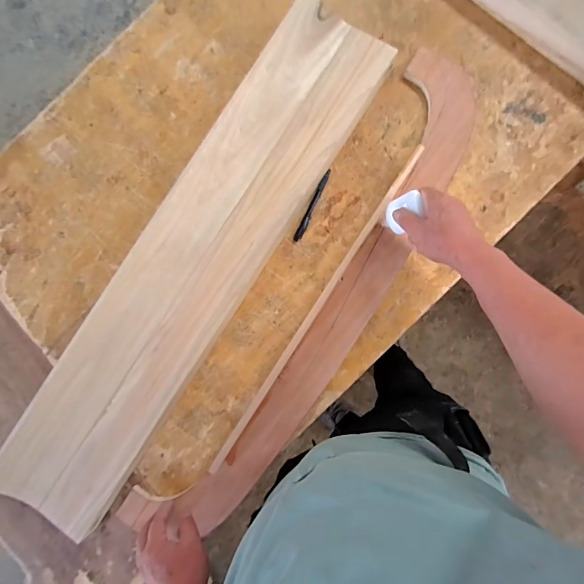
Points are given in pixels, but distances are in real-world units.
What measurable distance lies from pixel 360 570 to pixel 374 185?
1.704 feet

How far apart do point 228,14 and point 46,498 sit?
875 millimetres

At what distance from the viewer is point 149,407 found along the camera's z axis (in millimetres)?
574

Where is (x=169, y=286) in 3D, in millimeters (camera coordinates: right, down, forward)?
(-187, -9, 574)

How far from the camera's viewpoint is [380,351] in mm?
593

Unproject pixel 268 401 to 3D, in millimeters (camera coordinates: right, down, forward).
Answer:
(-37, 172, 601)

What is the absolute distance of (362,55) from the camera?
582 mm

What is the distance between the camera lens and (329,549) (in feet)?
0.889

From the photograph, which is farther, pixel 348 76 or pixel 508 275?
pixel 348 76

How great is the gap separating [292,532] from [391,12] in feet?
2.539

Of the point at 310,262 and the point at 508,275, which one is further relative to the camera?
the point at 310,262

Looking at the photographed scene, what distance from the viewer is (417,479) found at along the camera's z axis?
332 mm

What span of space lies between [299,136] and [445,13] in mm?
343

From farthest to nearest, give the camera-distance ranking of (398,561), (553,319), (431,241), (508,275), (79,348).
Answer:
(79,348)
(431,241)
(508,275)
(553,319)
(398,561)

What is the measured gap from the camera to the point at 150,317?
578 mm

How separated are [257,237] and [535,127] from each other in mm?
484

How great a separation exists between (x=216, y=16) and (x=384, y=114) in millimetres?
365

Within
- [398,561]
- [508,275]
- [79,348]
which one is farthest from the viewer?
[79,348]

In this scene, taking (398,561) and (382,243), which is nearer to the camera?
(398,561)

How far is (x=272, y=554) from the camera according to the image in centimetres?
29.9

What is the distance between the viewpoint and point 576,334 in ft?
1.074

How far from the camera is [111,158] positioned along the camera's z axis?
667mm

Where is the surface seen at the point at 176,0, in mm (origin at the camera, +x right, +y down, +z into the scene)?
(-217, -548, 680)
